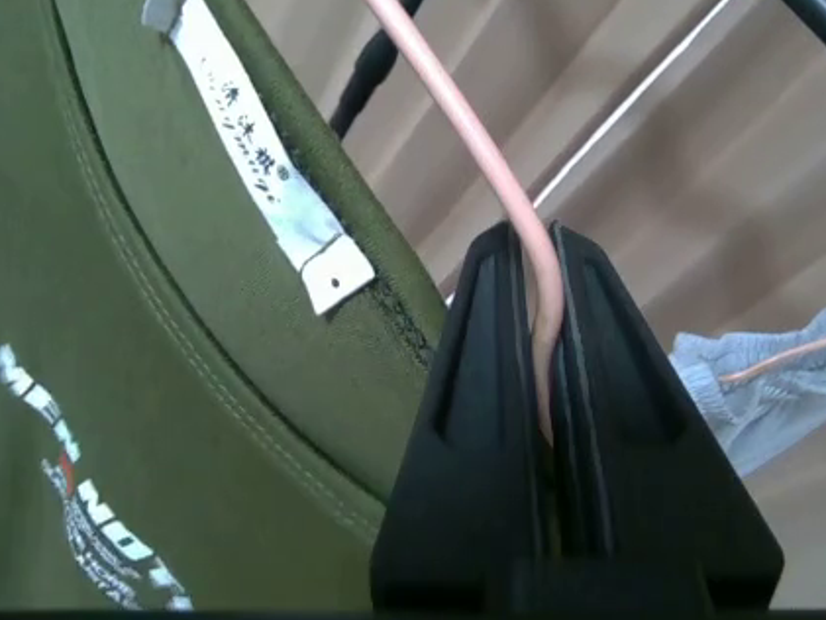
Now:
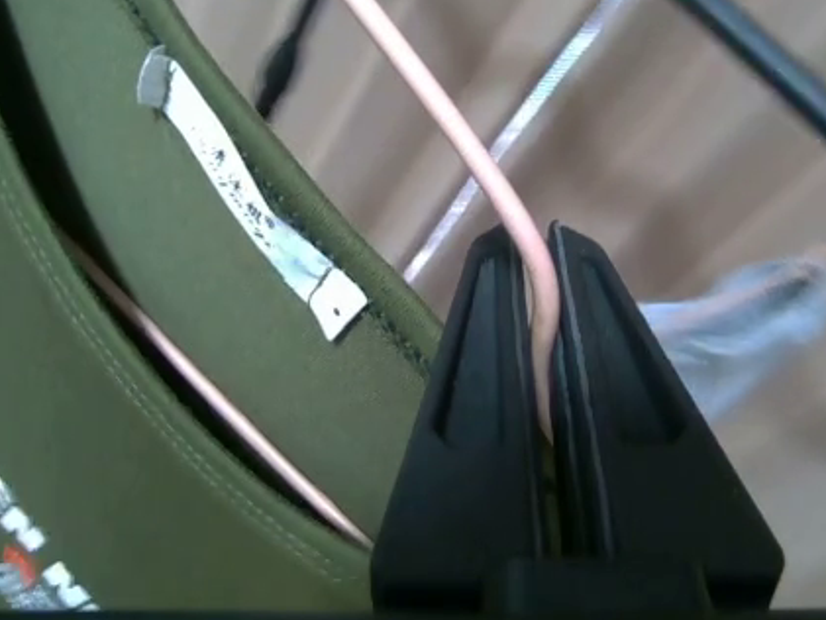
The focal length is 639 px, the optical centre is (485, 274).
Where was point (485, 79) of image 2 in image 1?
[575, 79]
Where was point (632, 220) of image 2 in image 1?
[714, 239]
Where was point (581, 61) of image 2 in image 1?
[676, 69]
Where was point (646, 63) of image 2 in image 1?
[747, 77]
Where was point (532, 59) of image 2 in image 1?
[629, 65]
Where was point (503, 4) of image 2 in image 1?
[600, 6]
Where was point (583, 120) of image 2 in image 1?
[673, 130]
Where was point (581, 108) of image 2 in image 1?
[672, 118]
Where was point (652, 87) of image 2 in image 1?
[750, 102]
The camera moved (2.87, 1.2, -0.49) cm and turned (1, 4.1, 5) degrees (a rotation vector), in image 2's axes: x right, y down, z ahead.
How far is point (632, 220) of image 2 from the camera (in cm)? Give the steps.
In image 1: (714, 239)
Lens distortion: small
Without the rotation = (714, 239) rotated by (-1, -4.1, -5) degrees = (660, 233)
Disparity in x = 660 − 632 = 28 px
Pixels from centre = 660 − 485 = 175 px
Depth = (focal length × move right − pixels from centre × move ahead) ÷ disparity = (639 × 2.87 − 175 × (-0.49)) ÷ 28 = (1833.93 − (-85.75)) ÷ 28 = 1919.68 ÷ 28 = 68.6 cm
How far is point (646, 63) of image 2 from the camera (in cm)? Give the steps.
In image 1: (747, 77)
Lens distortion: small
Without the rotation = (747, 77) rotated by (-1, -4.1, -5) degrees = (677, 74)
Disparity in x = 677 − 646 = 31 px
Pixels from centre = 677 − 485 = 192 px
Depth = (focal length × move right − pixels from centre × move ahead) ÷ disparity = (639 × 2.87 − 192 × (-0.49)) ÷ 31 = (1833.93 − (-94.08)) ÷ 31 = 1928.01 ÷ 31 = 62.2 cm
